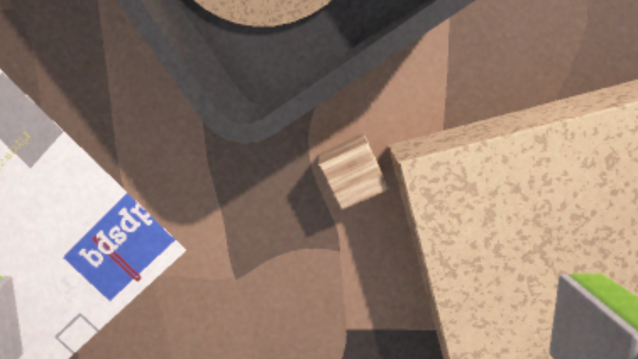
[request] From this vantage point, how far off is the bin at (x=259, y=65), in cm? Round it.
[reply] 20 cm.
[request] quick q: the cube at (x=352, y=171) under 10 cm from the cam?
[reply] Nope.
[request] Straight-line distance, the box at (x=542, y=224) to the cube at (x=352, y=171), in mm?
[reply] 73 mm.
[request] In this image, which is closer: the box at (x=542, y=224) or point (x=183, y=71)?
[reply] Point (x=183, y=71).
